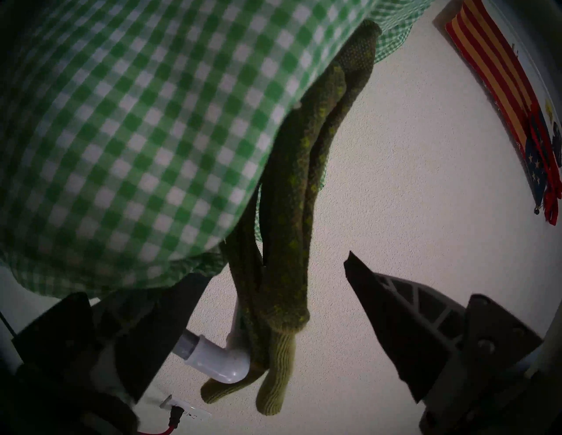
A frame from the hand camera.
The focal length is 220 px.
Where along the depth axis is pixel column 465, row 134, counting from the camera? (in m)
Depth: 0.445 meters.

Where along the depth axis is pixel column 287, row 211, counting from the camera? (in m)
Depth: 0.082 meters.

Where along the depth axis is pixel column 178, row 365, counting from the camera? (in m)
Depth: 0.412 meters.

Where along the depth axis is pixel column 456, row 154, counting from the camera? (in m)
Depth: 0.446 meters.

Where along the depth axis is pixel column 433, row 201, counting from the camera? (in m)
Depth: 0.450 meters.

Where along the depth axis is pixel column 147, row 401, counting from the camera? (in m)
Depth: 0.414 meters.

